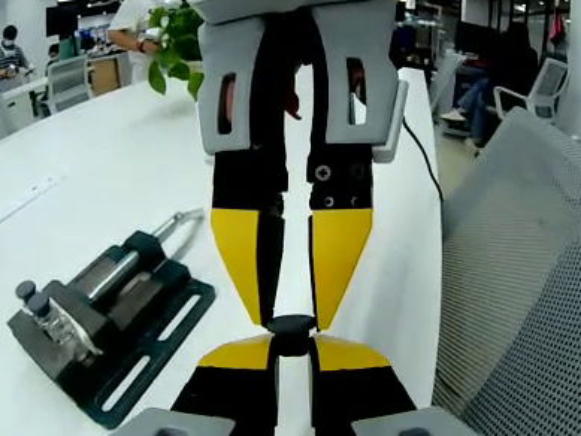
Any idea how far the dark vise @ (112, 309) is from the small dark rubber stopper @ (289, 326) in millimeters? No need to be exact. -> 160 millimetres
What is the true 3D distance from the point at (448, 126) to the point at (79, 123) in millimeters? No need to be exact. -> 2803 millimetres
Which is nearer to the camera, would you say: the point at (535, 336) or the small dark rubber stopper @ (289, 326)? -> The small dark rubber stopper @ (289, 326)
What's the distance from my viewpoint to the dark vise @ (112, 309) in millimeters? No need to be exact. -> 202 millimetres
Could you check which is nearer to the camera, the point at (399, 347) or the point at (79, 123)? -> The point at (399, 347)
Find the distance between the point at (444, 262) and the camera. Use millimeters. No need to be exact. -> 305 millimetres
